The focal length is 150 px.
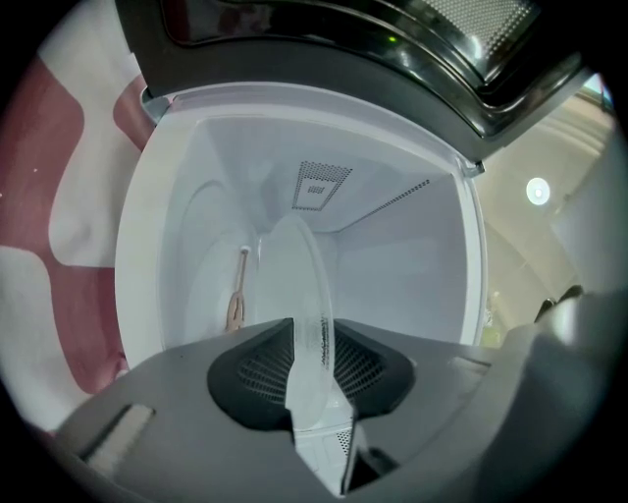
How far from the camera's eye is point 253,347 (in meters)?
0.064

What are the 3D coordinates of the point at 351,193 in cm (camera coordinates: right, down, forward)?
(4.9, -6.9, 16.9)

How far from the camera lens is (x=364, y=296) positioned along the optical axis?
229 mm

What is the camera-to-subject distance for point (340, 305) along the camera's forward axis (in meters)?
0.309

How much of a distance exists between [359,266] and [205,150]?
0.248 m

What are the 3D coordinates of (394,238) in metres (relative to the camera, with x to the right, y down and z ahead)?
(0.101, -0.015, 0.165)

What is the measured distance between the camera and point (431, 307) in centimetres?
10.7

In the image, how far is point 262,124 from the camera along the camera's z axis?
6.0cm

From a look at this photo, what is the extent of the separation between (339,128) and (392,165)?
56 mm

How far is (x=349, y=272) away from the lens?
283 mm

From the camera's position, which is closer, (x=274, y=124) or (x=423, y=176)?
(x=274, y=124)

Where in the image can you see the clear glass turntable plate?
(293,286)

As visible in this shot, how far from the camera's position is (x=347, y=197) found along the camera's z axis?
0.597ft

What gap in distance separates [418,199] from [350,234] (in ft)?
0.513

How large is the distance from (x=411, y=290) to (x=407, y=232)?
6.2 cm

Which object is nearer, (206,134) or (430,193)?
(206,134)

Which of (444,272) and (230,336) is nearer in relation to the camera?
(230,336)

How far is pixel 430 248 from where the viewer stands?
0.114 m
